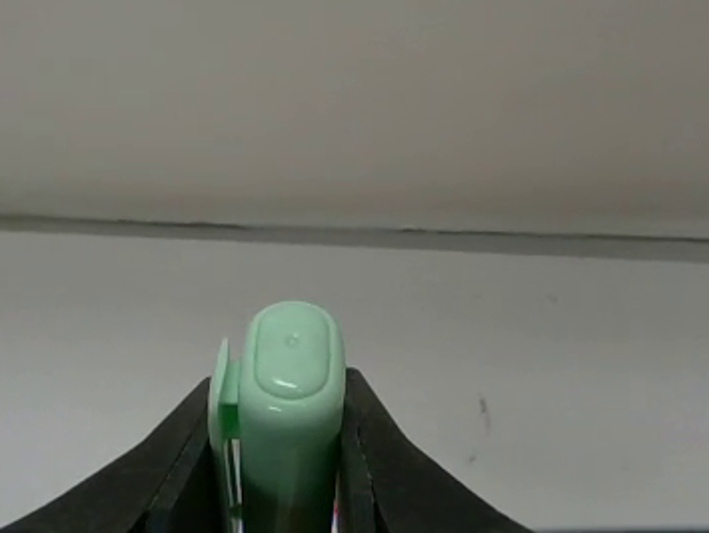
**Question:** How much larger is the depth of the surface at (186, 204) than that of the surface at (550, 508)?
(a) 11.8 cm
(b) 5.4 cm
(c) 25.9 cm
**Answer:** c

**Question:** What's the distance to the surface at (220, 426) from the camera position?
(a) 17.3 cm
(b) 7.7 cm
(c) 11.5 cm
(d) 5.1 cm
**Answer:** c

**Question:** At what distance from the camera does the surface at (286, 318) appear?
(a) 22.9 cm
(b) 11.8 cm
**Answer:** b

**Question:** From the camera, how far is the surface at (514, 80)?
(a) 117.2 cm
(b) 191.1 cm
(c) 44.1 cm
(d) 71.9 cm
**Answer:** c

